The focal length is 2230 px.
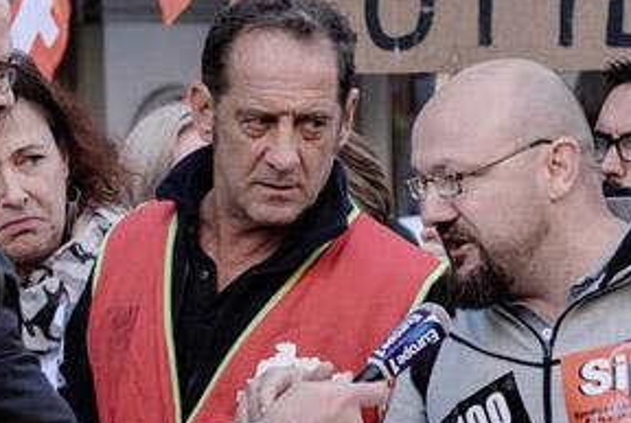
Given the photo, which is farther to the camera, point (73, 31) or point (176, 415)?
point (73, 31)

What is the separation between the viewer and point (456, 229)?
395 cm

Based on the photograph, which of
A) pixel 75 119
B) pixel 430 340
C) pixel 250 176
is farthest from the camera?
pixel 75 119

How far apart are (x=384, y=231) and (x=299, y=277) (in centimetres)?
25

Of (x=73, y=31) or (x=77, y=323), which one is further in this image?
(x=73, y=31)

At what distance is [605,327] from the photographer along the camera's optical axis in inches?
150

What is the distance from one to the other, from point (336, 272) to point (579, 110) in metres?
0.57

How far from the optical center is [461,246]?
3.98m

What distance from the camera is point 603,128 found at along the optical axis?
18.5ft

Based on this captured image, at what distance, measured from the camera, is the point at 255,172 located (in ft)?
14.1

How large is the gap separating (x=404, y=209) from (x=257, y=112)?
317 inches

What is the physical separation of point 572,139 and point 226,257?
75 cm

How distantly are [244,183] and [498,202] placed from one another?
0.57 metres

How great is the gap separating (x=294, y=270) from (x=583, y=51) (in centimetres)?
137

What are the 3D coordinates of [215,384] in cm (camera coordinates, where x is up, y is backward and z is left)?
(-32, -415, 19)

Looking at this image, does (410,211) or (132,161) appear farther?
(410,211)

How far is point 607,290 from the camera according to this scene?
12.6 ft

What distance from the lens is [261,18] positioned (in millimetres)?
4416

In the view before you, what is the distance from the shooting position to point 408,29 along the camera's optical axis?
5.50 metres

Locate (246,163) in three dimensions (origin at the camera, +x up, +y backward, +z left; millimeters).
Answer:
(93, -4314, 134)

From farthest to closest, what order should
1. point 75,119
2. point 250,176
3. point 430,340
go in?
1. point 75,119
2. point 250,176
3. point 430,340

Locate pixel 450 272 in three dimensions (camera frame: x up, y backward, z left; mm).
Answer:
(-110, -4015, -242)

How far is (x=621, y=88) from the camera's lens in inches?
224
